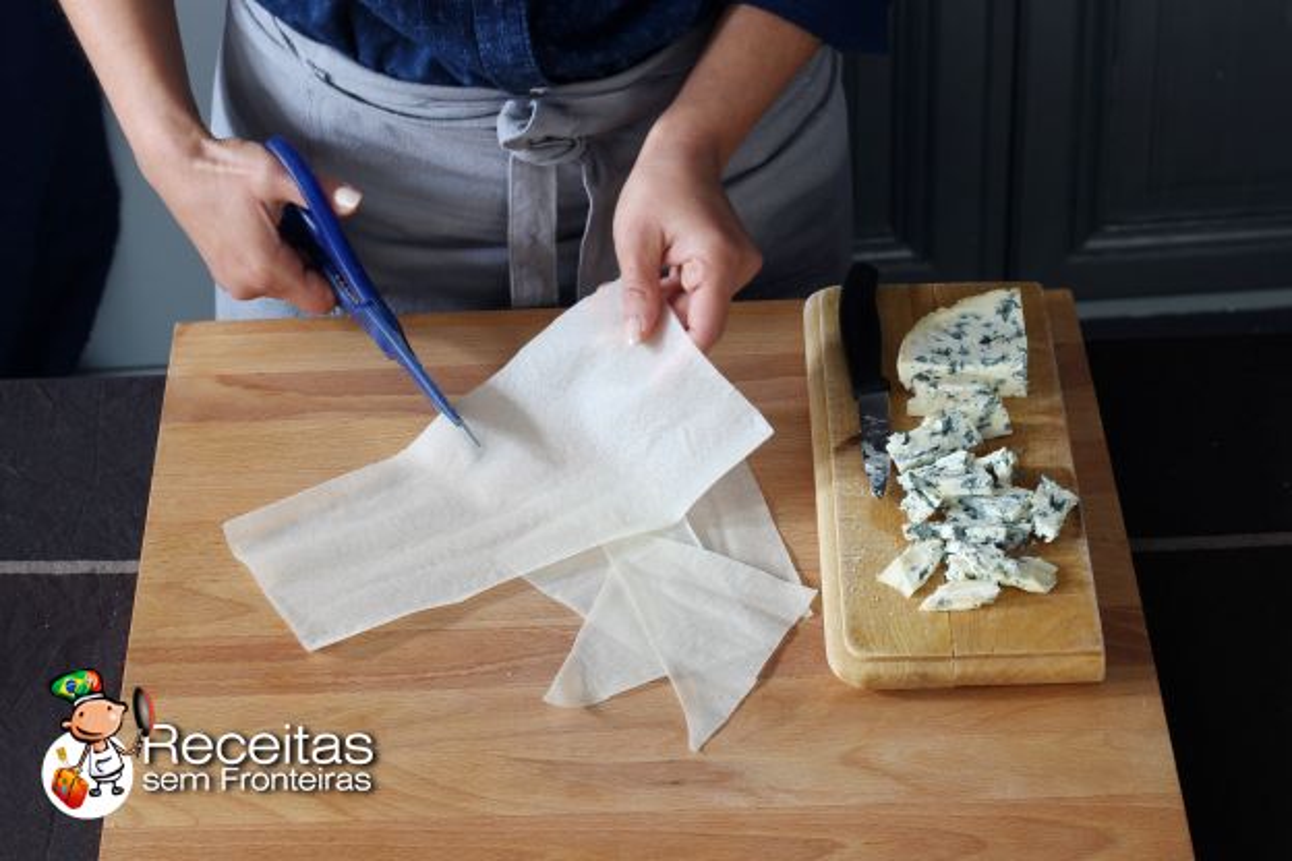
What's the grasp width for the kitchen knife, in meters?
Side to side, the width of the kitchen knife is about 0.02m.

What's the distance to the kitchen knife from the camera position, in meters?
The kitchen knife sits 1.52m from the camera.

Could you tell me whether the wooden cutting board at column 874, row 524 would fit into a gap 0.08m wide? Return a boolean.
false

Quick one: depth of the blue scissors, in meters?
In camera coordinates, the blue scissors has a depth of 1.51m.

